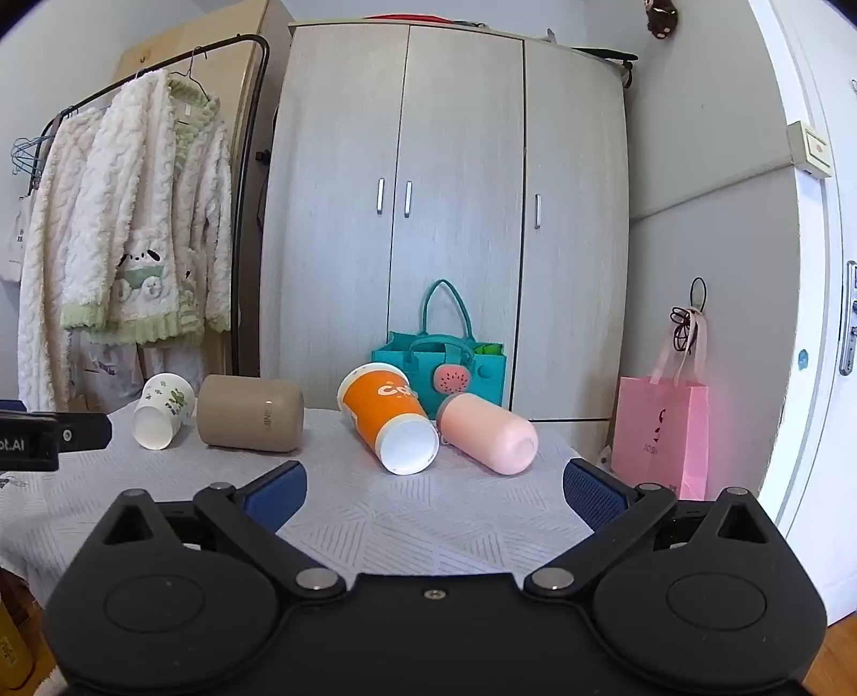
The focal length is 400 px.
The width of the orange cup located at x=391, y=421 is 6.8 cm.
The span of the pink cup located at x=498, y=438 from edge to edge is 5.7 cm.
The pink bag located at x=662, y=419 lies at a distance from the orange cup located at x=391, y=421 of about 70.8 cm.
